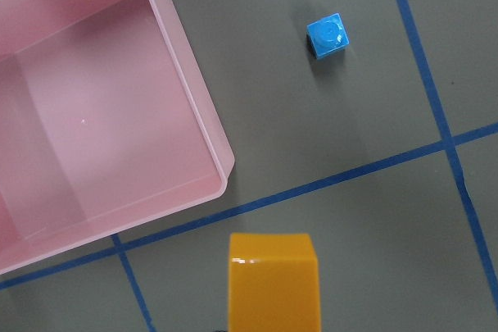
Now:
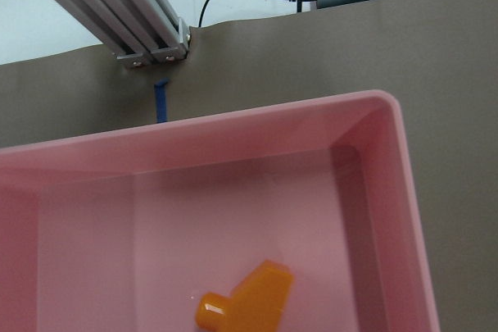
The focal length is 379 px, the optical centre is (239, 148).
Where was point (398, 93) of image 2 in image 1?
out of view
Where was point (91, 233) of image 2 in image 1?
[2, 106]
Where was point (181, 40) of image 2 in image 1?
out of view
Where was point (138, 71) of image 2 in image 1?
out of view
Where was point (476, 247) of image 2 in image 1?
[253, 31]
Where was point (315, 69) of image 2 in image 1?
out of view
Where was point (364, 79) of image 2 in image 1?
out of view
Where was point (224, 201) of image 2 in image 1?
[82, 53]
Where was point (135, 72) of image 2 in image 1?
out of view
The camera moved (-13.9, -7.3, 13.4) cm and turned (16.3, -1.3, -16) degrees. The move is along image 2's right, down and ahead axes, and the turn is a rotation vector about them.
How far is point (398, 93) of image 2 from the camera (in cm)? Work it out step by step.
Same point in image 1: out of view, so can't triangulate
Estimated depth ≈ 32.4 cm
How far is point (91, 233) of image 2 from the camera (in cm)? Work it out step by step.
Same point in image 1: (2, 106)
Lens distortion: small
Without the rotation = (2, 106) rotated by (-16.3, 1.3, 16) degrees = (22, 152)
Disparity in y = 152 - 233 = -81 px
Pixels from centre = 152 - 148 = 4 px
Depth = (focal length × move down - pixels from centre × move ahead) / disparity = (379 × (-7.3) - 4 × 13.4) / (-81) = (-2766.7 - 53.6) / (-81) = -2820.3 / (-81) = 34.8 cm
